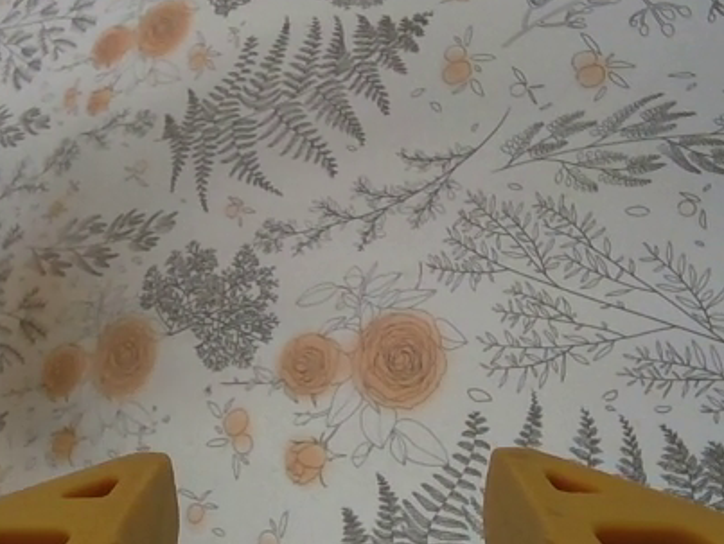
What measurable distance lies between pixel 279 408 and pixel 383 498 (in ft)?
0.196

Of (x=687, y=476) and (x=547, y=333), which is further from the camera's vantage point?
(x=547, y=333)

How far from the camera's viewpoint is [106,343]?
14.13 inches

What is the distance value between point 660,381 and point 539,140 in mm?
104

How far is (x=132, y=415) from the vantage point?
0.339 m

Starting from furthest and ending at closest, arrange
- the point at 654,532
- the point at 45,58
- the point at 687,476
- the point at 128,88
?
the point at 45,58, the point at 128,88, the point at 687,476, the point at 654,532

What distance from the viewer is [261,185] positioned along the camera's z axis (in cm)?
34.3

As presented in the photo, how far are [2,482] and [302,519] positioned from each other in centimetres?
18.0

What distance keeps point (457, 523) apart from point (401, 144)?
0.158 metres

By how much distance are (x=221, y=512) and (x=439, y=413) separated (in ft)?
0.345

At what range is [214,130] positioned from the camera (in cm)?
36.7

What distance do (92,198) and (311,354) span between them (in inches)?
6.87

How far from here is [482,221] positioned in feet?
0.952

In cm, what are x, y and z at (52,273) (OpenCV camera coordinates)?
(-17.4, 0.1, 39.1)

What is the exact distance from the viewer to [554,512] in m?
0.076

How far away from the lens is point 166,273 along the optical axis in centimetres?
35.5

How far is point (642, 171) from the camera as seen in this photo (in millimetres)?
268

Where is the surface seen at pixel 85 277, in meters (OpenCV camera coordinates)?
(-0.151, 0.003, 0.378)

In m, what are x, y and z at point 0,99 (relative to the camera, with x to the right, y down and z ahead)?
(-0.244, -0.116, 0.459)

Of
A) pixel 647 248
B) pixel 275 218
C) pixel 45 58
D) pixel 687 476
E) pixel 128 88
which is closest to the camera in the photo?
pixel 687 476

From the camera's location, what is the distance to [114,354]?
0.355m

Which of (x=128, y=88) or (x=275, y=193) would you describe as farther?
(x=128, y=88)

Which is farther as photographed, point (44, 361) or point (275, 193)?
point (44, 361)
